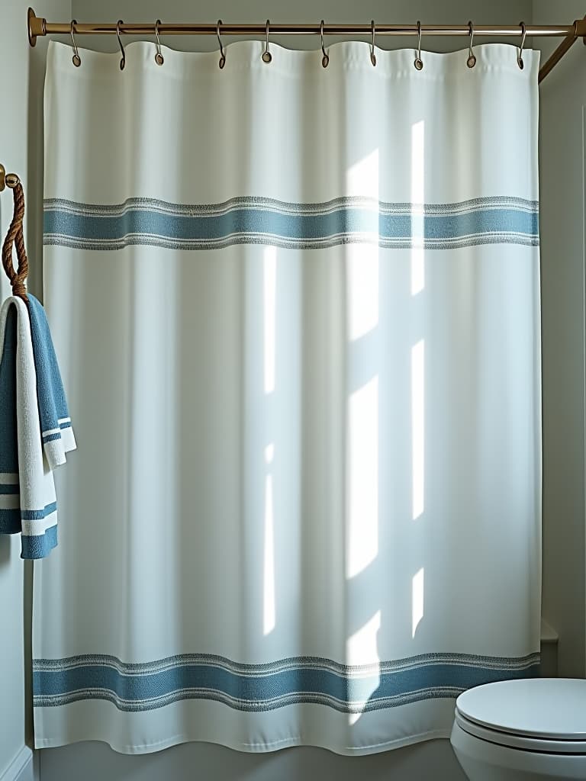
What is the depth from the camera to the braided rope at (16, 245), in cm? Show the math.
Edges: (9, 173), (17, 296)
Real size across the line of sight: about 27.9 cm
Size in the image = sqrt((17 - 9)^2 + (296 - 173)^2) = 123 px
Focal length: about 760 px
Depth = focal length * real size / size in the image = 760 * 27.9 / 123 = 172.4 cm
